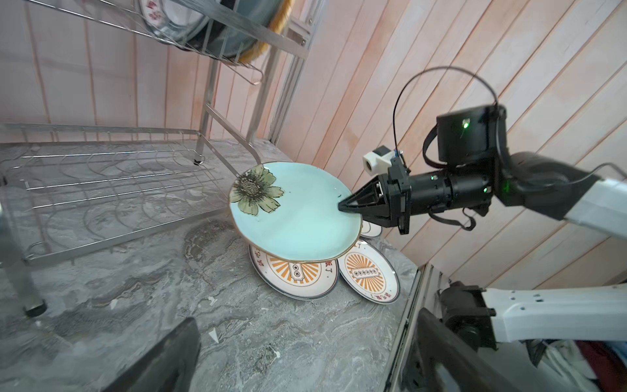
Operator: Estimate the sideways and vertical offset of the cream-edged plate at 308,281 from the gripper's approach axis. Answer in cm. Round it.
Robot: right by 1 cm; down by 24 cm
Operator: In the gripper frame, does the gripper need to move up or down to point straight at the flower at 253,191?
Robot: down
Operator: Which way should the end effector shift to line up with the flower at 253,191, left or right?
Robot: left
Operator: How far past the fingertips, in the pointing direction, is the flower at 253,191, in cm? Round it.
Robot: 24 cm
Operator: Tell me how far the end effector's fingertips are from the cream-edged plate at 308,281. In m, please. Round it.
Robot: 0.35 m
